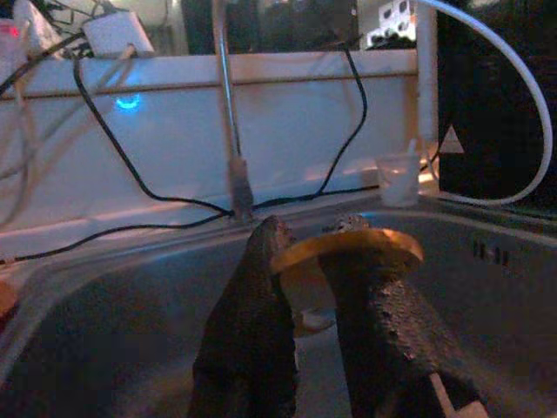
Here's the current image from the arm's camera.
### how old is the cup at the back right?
Can't tell from a photo.

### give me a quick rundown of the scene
Two dark, rough-textured gripper fingers hold a thin orange-gold disc over a metal sink. Behind the sink is a pale wall with black cables running along it, a blue light on the left and a whitish cup on the right. The lighting is dim and the image is grainy.

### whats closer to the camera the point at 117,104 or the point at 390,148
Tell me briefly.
The point at 117,104 is closer to the camera.

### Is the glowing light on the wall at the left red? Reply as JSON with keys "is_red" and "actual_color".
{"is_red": false, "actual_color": "blue"}

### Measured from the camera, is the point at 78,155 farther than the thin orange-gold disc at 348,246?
yep

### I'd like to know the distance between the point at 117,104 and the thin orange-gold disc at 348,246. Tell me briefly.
Close to 460 millimeters.

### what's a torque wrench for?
It tightens a bolt or nut to a set torque so it isn't too loose or too tight.

